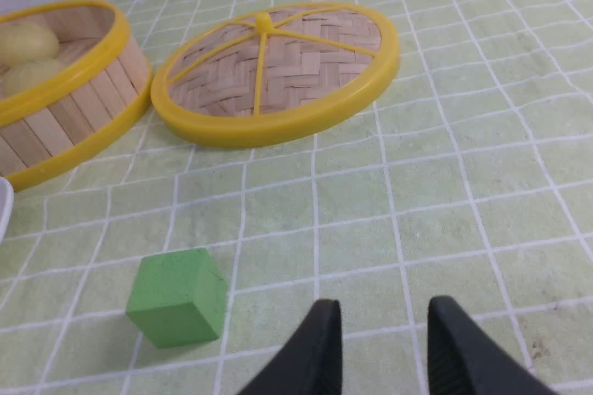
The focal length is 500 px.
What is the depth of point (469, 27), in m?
0.408
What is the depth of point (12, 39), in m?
0.418
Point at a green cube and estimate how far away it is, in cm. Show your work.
Pixel: (175, 296)
Opposite edges: (126, 307), (226, 292)
Span in the image = sqrt((226 - 126)^2 + (307 - 292)^2) = 101 px
True span ≈ 4.8 cm
Depth = focal length * true span / span in the image = 500 * 4.8 / 101 = 23.8 cm
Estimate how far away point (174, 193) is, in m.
0.324
